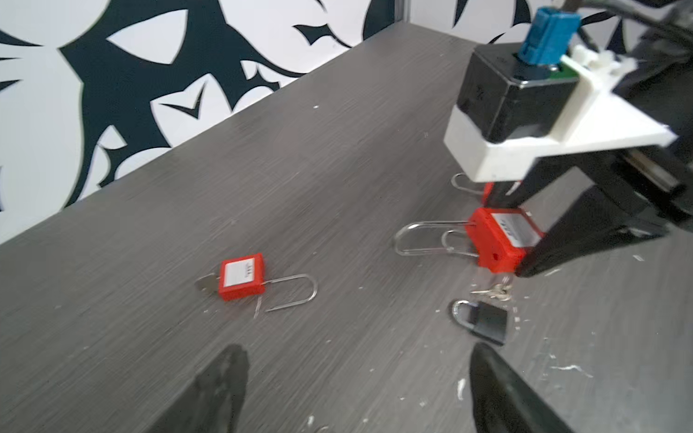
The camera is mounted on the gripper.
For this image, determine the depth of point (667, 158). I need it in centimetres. Point (667, 158) sits 12.9 cm from the camera.
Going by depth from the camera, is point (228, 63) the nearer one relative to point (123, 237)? No.
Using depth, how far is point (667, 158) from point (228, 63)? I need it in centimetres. The actual distance between point (667, 158) and point (228, 63) is close to 60.7 cm.
